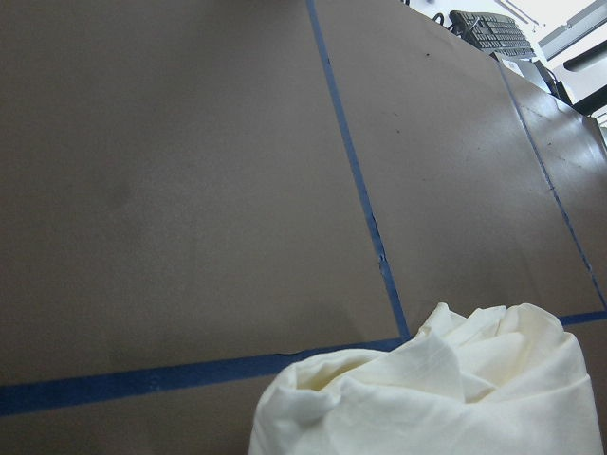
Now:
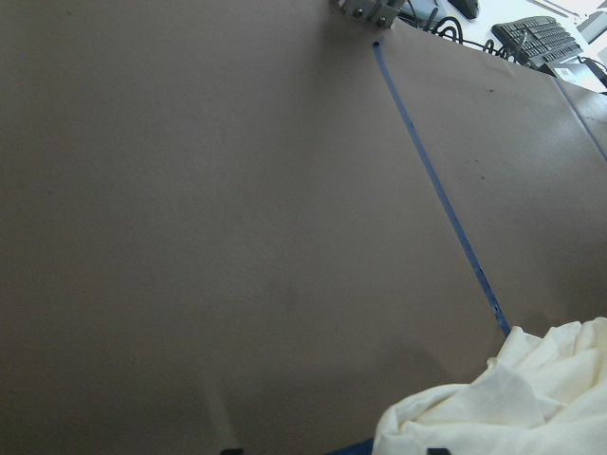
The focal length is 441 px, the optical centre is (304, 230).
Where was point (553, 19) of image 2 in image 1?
[512, 20]
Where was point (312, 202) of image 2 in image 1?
[182, 104]
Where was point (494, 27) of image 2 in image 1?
[452, 12]
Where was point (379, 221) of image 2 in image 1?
[264, 143]
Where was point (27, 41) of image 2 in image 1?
out of view
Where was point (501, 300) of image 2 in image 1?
[389, 251]
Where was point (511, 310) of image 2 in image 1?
[399, 263]
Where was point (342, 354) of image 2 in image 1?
[178, 267]
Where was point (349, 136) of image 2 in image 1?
[249, 50]
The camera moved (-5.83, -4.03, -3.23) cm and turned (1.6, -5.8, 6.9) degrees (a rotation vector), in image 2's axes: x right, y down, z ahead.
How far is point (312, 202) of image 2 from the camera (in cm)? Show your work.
In image 1: (182, 104)
Lens distortion: small
Corrected for the turn = (182, 104) rotated by (-1.6, 5.8, -6.9) degrees = (217, 132)
Shift in x = 217 − 312 = -95 px
Pixels from centre = 217 − 304 = -87 px
Depth = (focal length × move right − pixels from centre × move ahead) ÷ shift = (441 × (-5.83) − (-87) × (-3.23)) ÷ (-95) = (-2571.03 − 281.01) ÷ (-95) = -2852.04 ÷ (-95) = 30.0 cm
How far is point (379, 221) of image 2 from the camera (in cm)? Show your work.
In image 1: (264, 143)
Lens distortion: small
Corrected for the turn = (264, 143) rotated by (-1.6, 5.8, -6.9) degrees = (299, 159)
Shift in x = 299 − 379 = -80 px
Pixels from centre = 299 − 304 = -5 px
Depth = (focal length × move right − pixels from centre × move ahead) ÷ shift = (441 × (-5.83) − (-5) × (-3.23)) ÷ (-80) = (-2571.03 − 16.15) ÷ (-80) = -2587.18 ÷ (-80) = 32.3 cm
